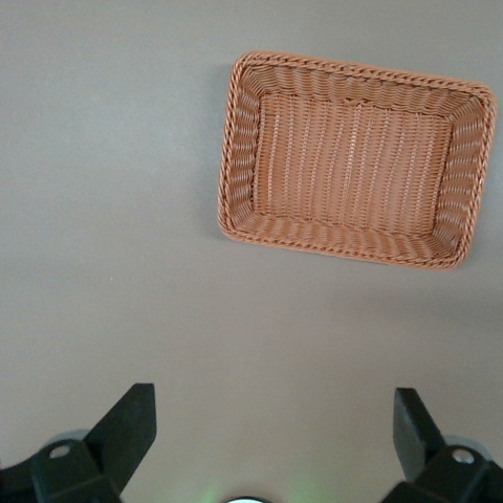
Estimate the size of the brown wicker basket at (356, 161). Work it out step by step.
Physical size ≈ 34.3 cm
Edges: (223, 141), (483, 180)
Size in pixels = √((483 - 223)² + (180 - 141)²) = 263 px
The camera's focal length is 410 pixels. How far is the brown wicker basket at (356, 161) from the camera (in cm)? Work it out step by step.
Distance from the camera = focal length · physical size / size in pixels = 410 · 34.3 / 263 = 53.5 cm
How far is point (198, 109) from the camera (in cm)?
58.1
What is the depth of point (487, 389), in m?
0.646
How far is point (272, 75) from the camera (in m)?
0.530
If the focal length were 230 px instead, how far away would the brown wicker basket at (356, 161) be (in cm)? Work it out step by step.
Distance from the camera = focal length · physical size / size in pixels = 230 · 34.3 / 263 = 30.0 cm
